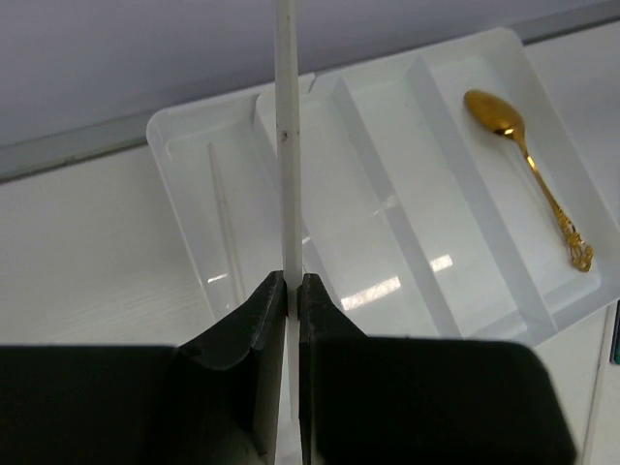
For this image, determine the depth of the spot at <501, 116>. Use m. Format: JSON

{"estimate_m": 0.349}

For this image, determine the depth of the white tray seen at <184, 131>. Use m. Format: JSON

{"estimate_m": 0.292}

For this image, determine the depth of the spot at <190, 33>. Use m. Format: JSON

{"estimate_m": 0.250}

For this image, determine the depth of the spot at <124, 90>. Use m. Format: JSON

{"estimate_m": 0.278}

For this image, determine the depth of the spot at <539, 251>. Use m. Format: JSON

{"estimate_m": 0.345}

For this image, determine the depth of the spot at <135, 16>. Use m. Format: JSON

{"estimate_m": 0.222}

